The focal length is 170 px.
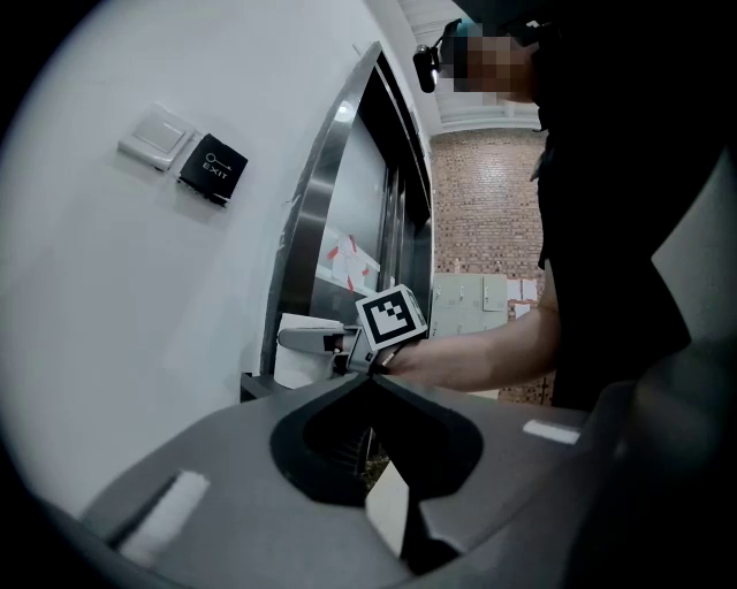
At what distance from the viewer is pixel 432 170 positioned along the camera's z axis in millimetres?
2827

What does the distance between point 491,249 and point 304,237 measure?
2744mm

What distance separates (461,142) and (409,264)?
3.294m

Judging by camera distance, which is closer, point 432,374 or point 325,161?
point 432,374

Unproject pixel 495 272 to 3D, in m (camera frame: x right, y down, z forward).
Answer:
(1.770, -0.307, 2.132)

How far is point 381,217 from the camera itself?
1.227 meters

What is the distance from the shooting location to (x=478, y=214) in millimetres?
2371

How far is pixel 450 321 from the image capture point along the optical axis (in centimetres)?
208.5

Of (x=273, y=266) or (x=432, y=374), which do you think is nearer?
(x=432, y=374)

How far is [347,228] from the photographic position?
0.833 meters

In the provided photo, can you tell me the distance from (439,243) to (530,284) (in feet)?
4.813

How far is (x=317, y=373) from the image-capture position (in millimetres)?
216

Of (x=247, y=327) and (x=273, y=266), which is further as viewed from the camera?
(x=273, y=266)

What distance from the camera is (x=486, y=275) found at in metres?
2.056

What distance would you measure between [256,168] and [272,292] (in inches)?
9.34

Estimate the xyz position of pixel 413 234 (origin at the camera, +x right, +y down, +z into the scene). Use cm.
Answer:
(59.4, -81.1, 224.6)

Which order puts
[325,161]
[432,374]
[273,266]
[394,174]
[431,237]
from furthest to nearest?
[431,237] > [394,174] > [325,161] > [273,266] > [432,374]

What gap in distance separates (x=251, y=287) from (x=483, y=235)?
9.590ft

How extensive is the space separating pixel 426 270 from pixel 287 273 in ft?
6.725

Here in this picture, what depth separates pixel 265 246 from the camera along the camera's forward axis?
28.2 centimetres

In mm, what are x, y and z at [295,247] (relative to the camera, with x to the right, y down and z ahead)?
(-134, -83, 293)

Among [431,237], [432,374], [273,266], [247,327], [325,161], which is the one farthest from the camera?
[431,237]

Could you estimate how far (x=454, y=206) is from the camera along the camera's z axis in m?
2.549
